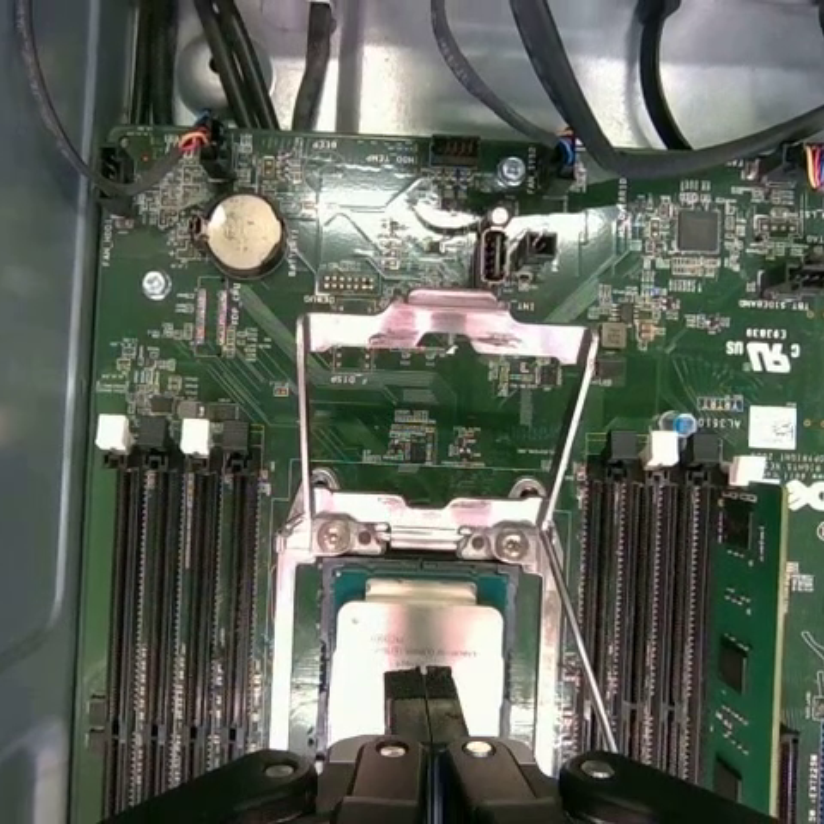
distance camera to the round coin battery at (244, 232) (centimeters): 18
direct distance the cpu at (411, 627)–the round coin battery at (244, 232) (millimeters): 111
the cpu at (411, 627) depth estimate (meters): 0.17
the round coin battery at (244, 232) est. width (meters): 0.02
